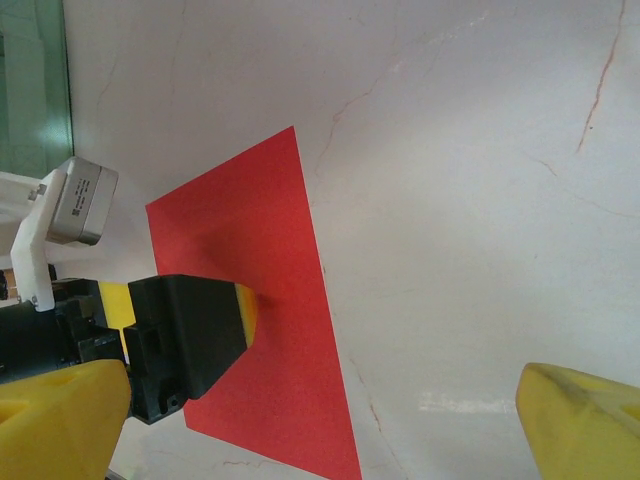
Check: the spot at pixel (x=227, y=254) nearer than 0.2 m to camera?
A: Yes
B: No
B
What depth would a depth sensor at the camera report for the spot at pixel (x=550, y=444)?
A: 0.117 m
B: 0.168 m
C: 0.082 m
C
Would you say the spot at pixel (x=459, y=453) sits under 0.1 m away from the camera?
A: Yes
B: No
B
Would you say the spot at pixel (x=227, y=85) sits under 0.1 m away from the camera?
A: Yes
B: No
B
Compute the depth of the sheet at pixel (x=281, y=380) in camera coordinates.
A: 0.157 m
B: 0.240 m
B
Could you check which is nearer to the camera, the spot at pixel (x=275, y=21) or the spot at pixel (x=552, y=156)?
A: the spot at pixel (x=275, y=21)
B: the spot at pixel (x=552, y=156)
B
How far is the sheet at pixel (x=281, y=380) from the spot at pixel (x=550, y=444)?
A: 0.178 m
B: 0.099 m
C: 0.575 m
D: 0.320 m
A
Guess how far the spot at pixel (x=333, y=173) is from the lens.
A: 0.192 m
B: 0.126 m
A
